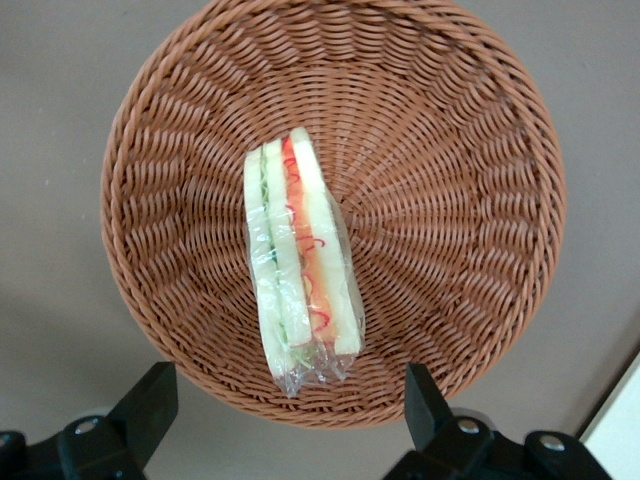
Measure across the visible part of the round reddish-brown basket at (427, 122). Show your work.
Physical size ~ 29.1 cm
Opposite edges: (102, 214), (563, 214)
Size in pixels = 563 - 102 = 461 px
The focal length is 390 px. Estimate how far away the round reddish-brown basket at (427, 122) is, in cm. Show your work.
Distance from the camera = focal length * physical size / size in pixels = 390 * 29.1 / 461 = 24.6 cm
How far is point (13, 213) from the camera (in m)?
0.306
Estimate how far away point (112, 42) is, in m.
0.274
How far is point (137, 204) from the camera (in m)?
0.261
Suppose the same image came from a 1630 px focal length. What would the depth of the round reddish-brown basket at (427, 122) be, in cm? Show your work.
Distance from the camera = focal length * physical size / size in pixels = 1630 * 29.1 / 461 = 102.9 cm
